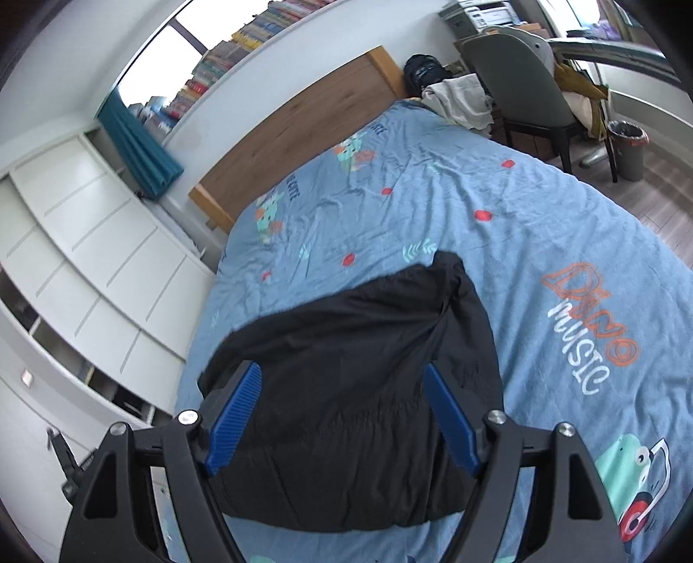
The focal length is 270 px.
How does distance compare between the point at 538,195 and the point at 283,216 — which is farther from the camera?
the point at 283,216

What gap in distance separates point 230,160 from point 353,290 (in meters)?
1.593

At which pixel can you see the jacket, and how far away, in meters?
[347,390], 0.270 meters

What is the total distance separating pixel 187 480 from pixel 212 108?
1885 millimetres

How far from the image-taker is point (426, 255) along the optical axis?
0.541 m

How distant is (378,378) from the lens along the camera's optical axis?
27.1 centimetres

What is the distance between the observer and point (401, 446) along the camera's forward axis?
0.720 ft

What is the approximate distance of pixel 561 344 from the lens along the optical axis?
264 mm

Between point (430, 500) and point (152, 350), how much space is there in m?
1.460

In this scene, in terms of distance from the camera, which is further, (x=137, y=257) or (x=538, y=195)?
(x=137, y=257)

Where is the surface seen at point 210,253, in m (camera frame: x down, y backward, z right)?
(-0.315, -1.940, -1.062)

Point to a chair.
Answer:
(520,82)

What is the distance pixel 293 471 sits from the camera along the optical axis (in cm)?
24.1

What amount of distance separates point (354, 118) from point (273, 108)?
1.643 feet

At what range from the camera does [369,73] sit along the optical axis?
3.755ft

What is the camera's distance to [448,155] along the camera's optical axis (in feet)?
2.554

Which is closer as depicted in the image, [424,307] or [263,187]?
[424,307]

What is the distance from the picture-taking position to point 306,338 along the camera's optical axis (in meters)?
0.319

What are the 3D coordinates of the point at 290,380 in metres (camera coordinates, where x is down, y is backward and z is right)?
(0.101, -0.292, -0.061)
